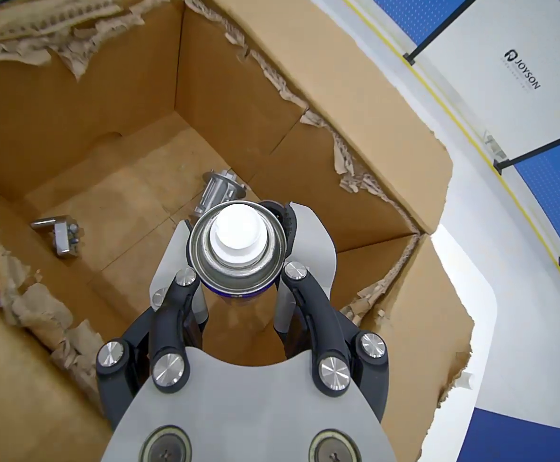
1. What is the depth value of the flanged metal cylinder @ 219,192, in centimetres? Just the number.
25.0
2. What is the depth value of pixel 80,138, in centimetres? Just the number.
20.7
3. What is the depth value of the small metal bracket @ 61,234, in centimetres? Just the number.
19.3
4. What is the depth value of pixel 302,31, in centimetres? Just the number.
20.9
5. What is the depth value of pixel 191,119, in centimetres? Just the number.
29.4
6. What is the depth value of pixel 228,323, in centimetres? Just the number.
26.6
